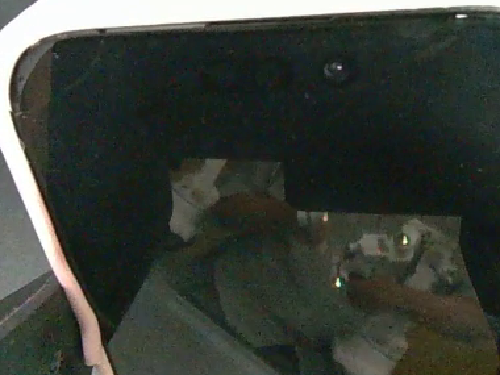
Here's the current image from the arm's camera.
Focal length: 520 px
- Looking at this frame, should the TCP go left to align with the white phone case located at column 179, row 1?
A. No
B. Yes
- B
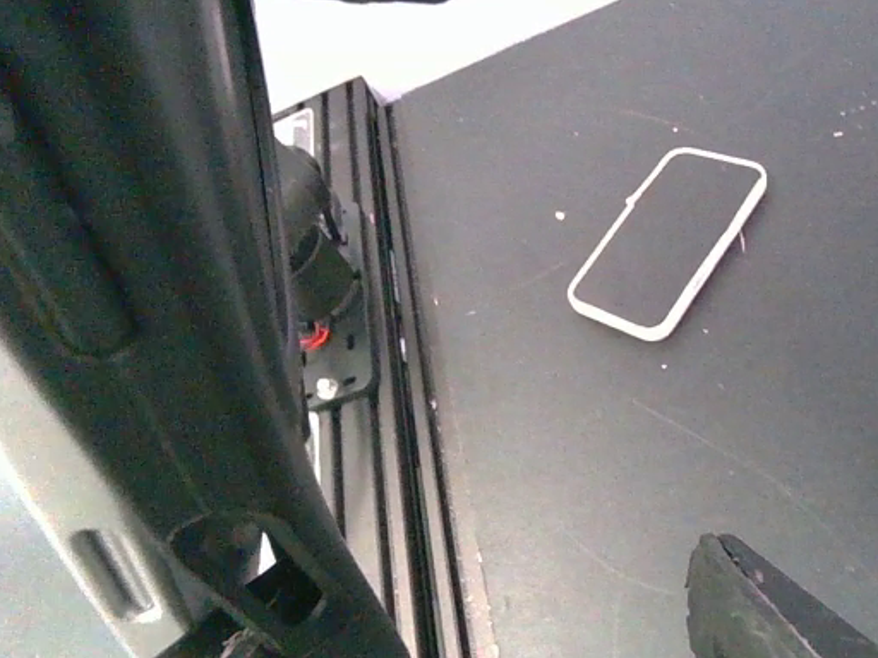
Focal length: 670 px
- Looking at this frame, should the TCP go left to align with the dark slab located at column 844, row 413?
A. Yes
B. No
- B
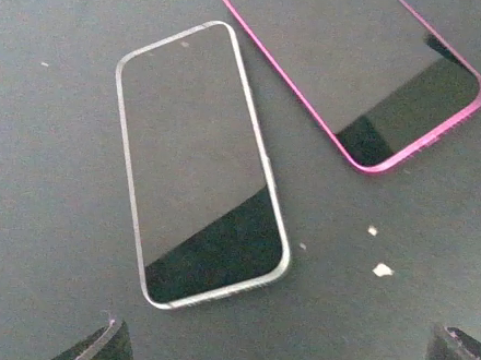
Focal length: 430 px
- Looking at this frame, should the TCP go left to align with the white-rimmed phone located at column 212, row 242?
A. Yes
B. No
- A
